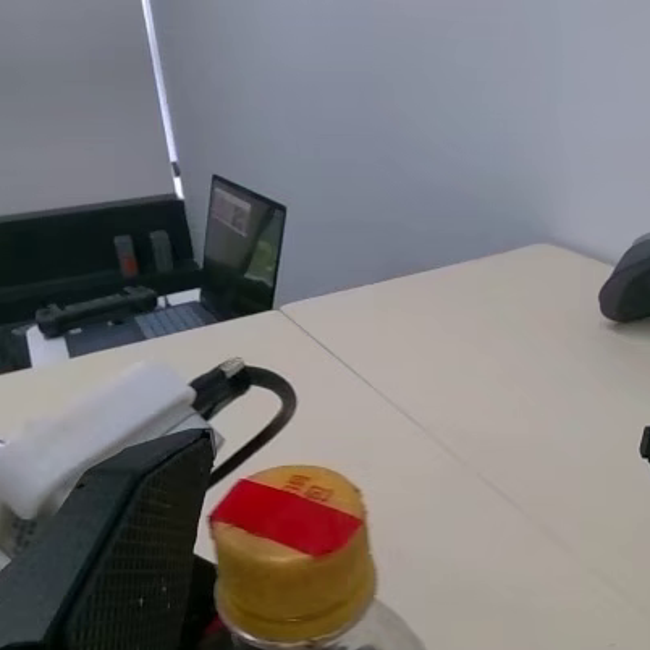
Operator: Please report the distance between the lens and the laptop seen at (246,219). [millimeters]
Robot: 880 millimeters
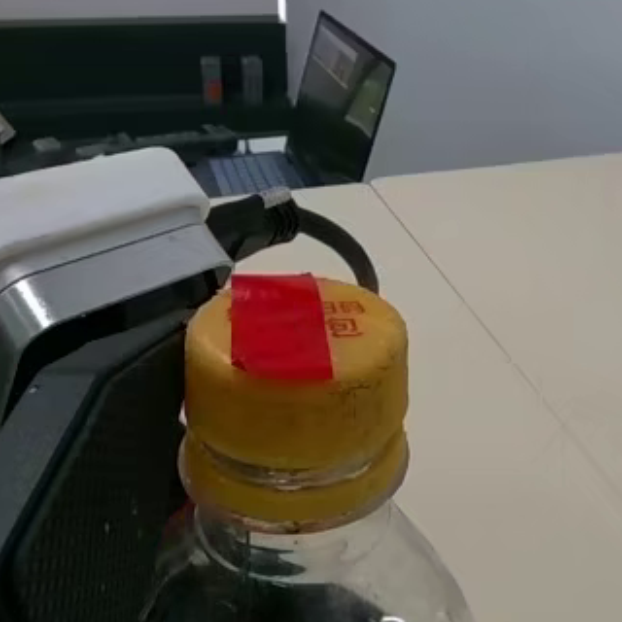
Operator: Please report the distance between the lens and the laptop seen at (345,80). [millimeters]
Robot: 934 millimeters
